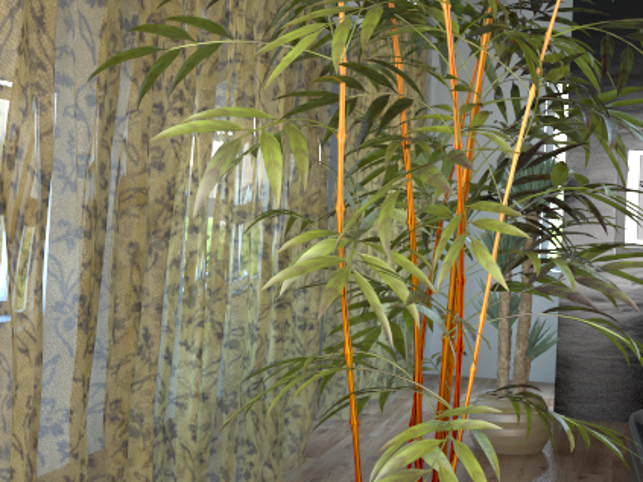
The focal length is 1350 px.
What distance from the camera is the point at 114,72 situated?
1095cm

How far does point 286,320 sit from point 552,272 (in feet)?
9.52

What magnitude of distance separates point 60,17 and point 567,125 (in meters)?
4.90

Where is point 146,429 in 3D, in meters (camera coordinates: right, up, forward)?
(-1.36, -1.46, 10.86)

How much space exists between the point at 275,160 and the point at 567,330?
6107mm

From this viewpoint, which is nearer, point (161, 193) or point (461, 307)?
point (461, 307)

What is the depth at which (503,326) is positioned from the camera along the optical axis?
693cm

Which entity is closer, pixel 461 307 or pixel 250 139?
pixel 461 307

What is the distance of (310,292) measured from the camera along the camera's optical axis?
42.2 feet

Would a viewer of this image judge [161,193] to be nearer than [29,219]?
Yes

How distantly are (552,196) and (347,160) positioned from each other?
13.5 m

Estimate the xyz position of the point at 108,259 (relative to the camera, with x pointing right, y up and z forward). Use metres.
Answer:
(-1.17, -0.09, 7.57)

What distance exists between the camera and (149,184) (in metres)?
10.1

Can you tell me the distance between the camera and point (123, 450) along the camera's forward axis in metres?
11.2

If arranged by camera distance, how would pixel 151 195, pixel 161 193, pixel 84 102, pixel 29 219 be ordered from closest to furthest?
pixel 84 102, pixel 151 195, pixel 161 193, pixel 29 219

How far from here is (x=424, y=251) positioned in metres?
2.91

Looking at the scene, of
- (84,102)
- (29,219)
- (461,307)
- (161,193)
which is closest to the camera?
(461,307)

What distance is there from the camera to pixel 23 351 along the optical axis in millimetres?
12463

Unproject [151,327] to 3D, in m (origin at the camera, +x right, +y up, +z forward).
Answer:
(-1.31, -0.66, 10.69)

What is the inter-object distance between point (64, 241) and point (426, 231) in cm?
470

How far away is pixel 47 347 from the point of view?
7.01 m

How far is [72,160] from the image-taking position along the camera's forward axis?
7321mm

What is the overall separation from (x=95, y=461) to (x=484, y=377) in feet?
11.6
